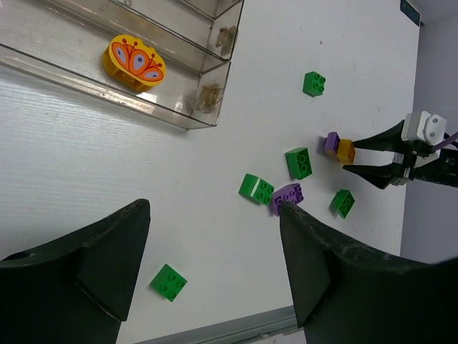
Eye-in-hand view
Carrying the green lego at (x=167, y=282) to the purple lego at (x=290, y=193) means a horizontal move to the right in the frame.
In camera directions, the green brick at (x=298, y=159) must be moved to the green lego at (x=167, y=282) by 19 centimetres to the left, 16 centimetres down and 12 centimetres back.
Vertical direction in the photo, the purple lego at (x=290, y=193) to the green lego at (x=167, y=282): down.
